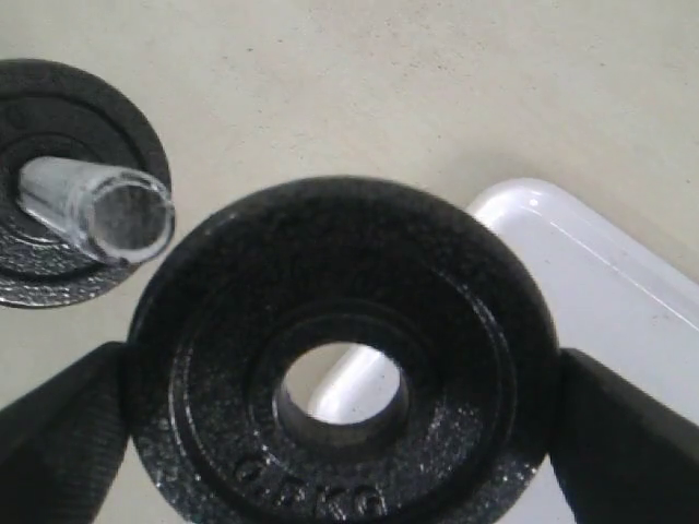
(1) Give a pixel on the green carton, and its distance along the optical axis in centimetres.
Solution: I can't see the green carton here.
(2) From where this photo was taken, how far away is the plate at 459,317? Tell me briefly.
Solution: Approximately 9.2 centimeters.
(3) what is distance of point 500,251 to the camera
Tell me briefly.
Solution: Estimated at 9.3 centimeters.
(4) Depth check: which is nearer the camera, point 628,485 or point 685,361? Answer in a sentence.
Solution: I'd say point 628,485.
(5) Do you have the tray in sight?
Solution: yes
